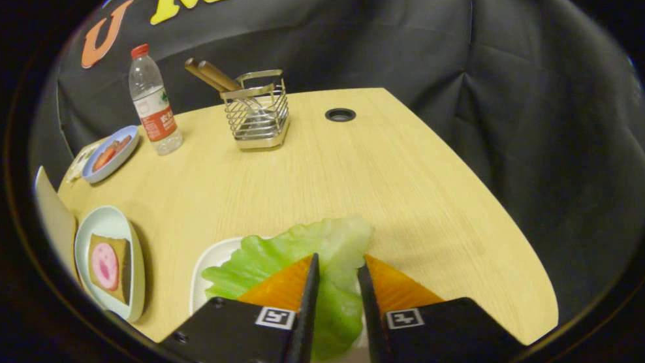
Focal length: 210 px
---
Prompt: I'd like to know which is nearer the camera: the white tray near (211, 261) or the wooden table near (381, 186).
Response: the white tray

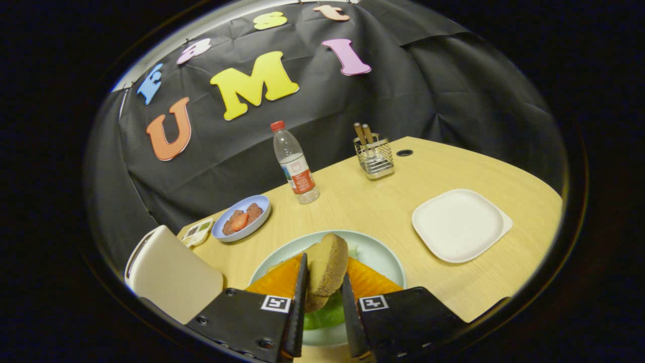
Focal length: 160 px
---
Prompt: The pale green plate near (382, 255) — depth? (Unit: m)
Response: 0.181 m

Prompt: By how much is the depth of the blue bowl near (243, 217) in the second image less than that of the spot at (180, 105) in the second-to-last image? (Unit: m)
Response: 0.152 m

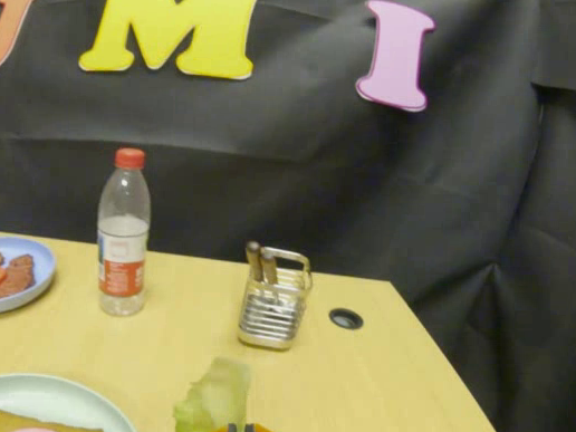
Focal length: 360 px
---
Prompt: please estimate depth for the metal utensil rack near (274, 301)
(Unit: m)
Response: 0.434 m

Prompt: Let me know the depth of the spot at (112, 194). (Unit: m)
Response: 0.389 m

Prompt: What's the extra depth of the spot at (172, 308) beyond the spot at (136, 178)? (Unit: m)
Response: 0.083 m

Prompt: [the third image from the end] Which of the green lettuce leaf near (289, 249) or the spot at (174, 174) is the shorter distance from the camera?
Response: the green lettuce leaf near (289, 249)

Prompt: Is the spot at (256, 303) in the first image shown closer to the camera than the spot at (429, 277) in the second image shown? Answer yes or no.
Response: yes

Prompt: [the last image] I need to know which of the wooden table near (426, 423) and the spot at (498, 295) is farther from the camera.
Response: the spot at (498, 295)

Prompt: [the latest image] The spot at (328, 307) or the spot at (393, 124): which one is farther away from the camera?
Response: the spot at (393, 124)

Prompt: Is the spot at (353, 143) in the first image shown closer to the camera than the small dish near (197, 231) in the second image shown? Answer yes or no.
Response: yes

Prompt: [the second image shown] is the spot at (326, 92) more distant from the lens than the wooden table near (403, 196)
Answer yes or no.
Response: yes

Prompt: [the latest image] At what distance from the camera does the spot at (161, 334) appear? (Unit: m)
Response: 0.415 m

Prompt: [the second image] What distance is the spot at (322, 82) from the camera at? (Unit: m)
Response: 0.591 m

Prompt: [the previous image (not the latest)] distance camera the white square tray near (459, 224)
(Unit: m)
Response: 0.175 m

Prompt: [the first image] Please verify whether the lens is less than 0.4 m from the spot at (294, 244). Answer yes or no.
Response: yes

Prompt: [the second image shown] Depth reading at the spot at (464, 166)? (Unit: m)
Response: 0.323 m

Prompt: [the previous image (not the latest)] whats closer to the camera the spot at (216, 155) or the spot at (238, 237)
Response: the spot at (238, 237)

